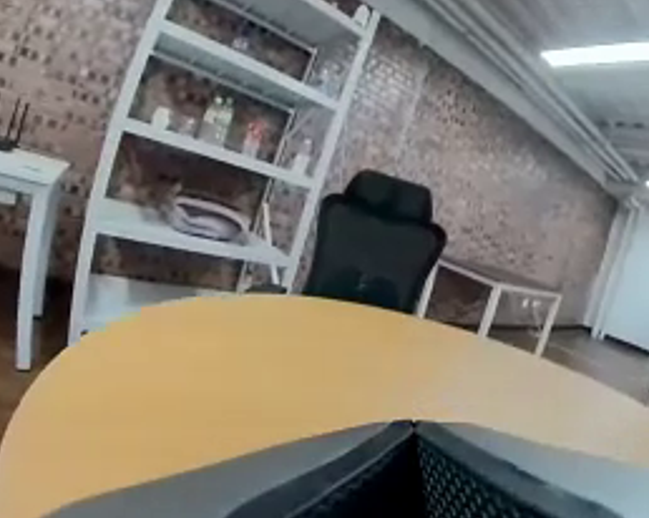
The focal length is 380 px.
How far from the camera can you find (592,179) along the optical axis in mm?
4203

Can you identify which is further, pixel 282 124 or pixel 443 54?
pixel 443 54

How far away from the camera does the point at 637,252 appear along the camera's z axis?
13.932 feet

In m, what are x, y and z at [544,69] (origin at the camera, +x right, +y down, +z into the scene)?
(1.780, -1.598, 2.578)

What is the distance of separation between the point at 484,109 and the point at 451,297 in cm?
175.7

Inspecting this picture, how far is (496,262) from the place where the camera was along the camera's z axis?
3.579m

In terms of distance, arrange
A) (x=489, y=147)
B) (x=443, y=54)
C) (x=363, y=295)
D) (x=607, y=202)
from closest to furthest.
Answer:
1. (x=363, y=295)
2. (x=443, y=54)
3. (x=489, y=147)
4. (x=607, y=202)

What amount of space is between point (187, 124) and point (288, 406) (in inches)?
61.30

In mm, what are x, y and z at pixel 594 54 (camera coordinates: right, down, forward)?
(1538, -1212, 1668)

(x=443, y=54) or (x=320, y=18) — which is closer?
(x=320, y=18)

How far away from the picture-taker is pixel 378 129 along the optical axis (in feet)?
8.357

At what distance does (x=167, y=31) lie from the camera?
131.6 cm

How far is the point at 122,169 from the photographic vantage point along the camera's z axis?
1.934 m

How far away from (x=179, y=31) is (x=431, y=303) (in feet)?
9.040

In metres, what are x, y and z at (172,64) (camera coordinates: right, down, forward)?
(-0.842, -1.002, 1.880)

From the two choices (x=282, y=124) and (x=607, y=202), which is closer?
(x=282, y=124)

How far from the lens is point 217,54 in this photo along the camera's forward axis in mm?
1413

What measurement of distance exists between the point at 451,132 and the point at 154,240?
7.699 ft

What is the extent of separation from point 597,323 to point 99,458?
20.113 ft

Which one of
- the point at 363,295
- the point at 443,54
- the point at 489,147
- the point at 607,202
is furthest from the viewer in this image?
the point at 607,202

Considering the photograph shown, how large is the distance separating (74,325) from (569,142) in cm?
463.0

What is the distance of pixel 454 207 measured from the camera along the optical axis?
3.089m

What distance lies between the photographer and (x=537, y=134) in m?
3.387
